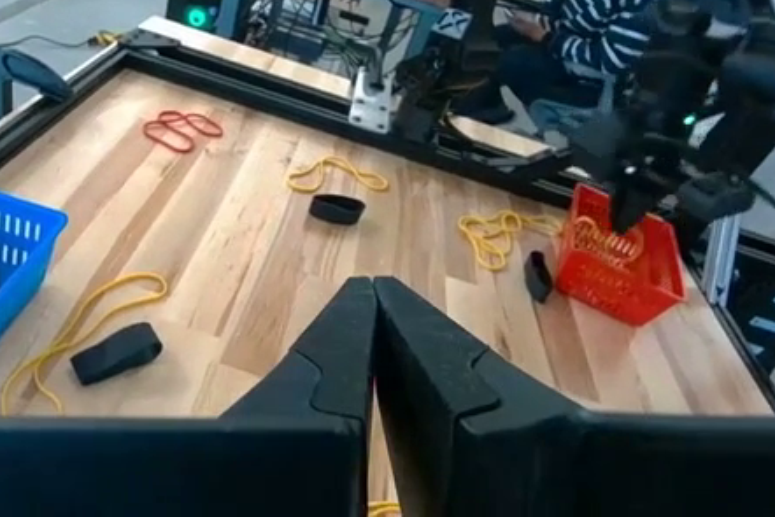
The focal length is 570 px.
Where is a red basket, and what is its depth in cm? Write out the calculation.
Pixel: (630, 286)
Opposite edges: (563, 234), (684, 288)
Span in the image = sqrt((684 - 563)**2 + (288 - 234)**2) = 133 px
Real span ~ 12.1 cm
Depth = focal length * real span / span in the image = 570 * 12.1 / 133 = 51.9 cm
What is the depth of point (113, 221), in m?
0.475
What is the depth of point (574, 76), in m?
1.619
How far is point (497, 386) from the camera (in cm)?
6.4
